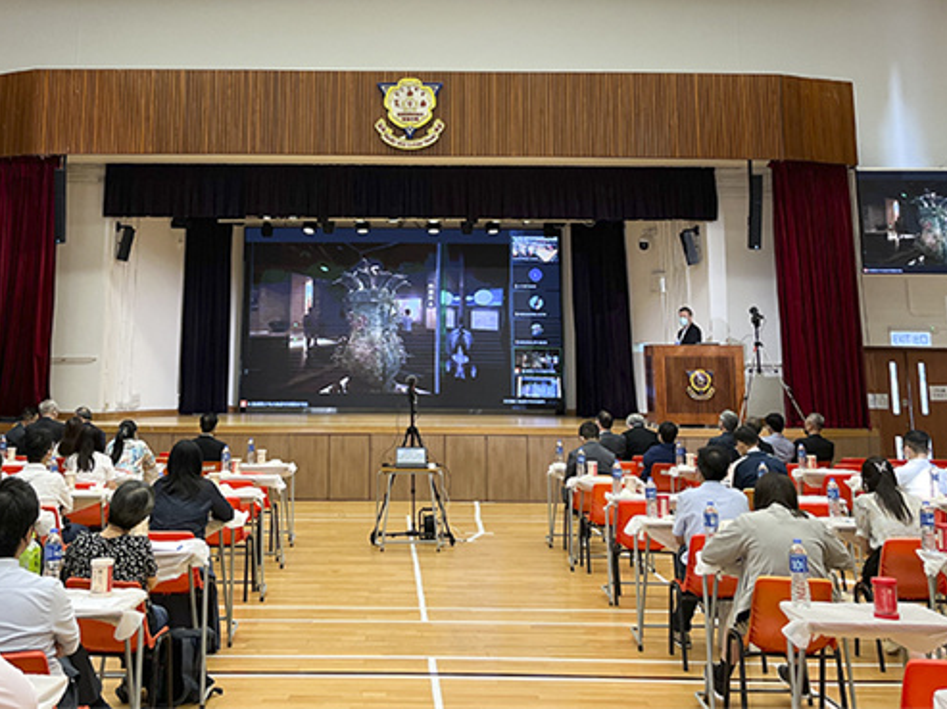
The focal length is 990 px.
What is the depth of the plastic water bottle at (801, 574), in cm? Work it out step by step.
Opposite edges: (797, 538), (801, 601)
Real size ≈ 25.8 cm
Apparent size = sqrt((801 - 797)^2 + (601 - 538)^2) = 63 px
Depth = focal length * real size / apparent size = 990 * 25.8 / 63 = 405.4 cm
